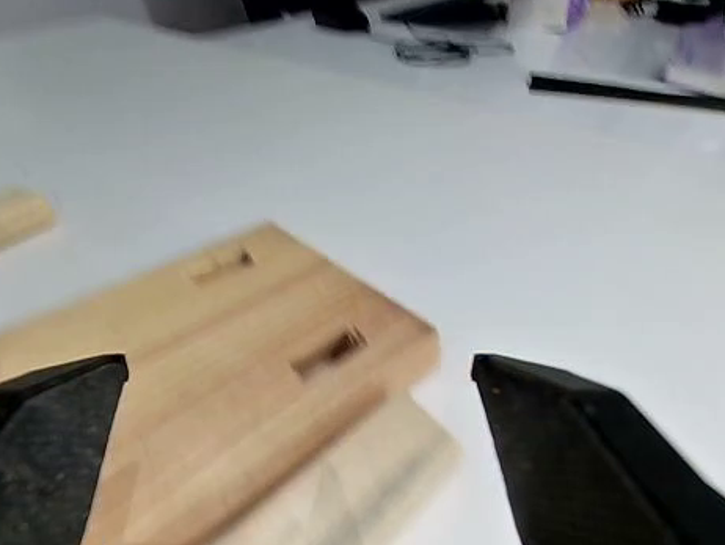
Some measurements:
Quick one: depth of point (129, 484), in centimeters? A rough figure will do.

14 centimeters

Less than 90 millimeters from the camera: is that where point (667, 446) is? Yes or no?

yes

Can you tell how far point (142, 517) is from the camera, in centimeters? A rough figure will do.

14 centimeters

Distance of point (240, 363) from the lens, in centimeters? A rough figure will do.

19 centimeters

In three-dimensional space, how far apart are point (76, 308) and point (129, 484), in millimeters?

103 millimeters

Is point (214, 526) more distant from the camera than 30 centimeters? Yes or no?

no

